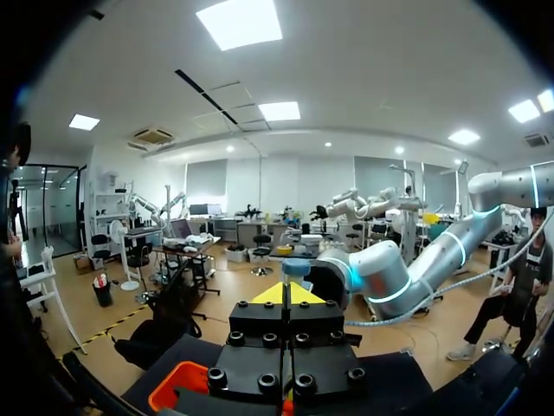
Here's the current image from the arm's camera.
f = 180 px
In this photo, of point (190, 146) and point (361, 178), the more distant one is point (361, 178).
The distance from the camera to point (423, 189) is 4.39 m.
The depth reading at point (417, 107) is 1.76 m.
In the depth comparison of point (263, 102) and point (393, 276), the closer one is point (393, 276).
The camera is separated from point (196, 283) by 2.18 m.
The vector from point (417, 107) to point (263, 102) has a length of 2.27 m.
